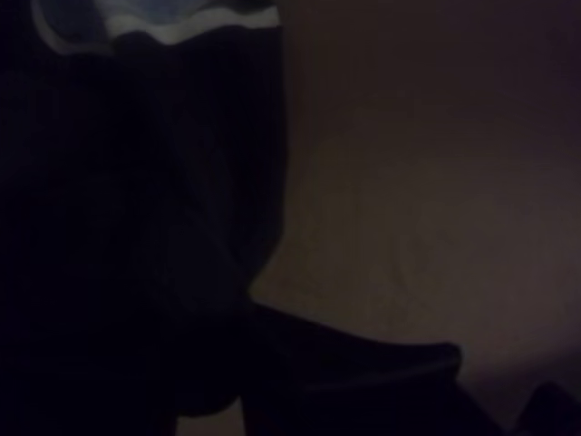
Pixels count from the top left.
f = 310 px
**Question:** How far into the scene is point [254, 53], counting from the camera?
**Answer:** It's about 86 millimetres away.

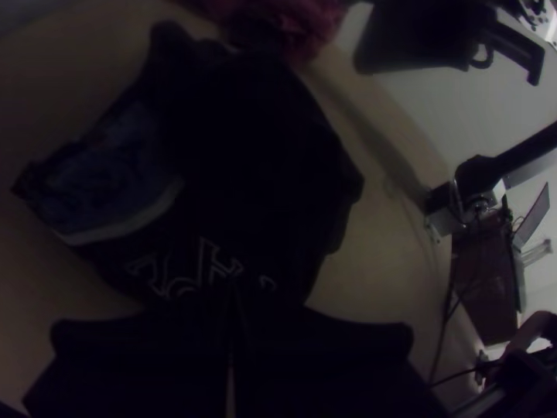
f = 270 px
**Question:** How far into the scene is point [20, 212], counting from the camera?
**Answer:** It's about 131 millimetres away.

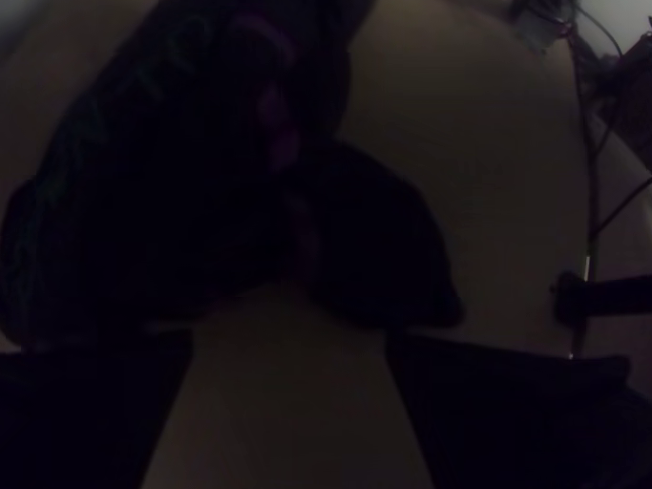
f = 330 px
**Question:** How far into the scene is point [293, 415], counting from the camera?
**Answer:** It's about 206 millimetres away.

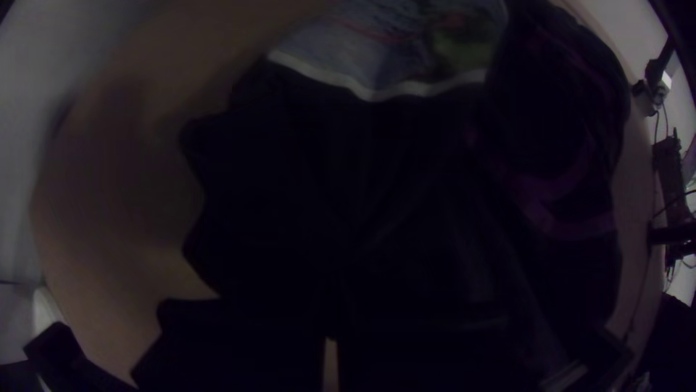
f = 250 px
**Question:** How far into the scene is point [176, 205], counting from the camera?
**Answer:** It's about 139 millimetres away.

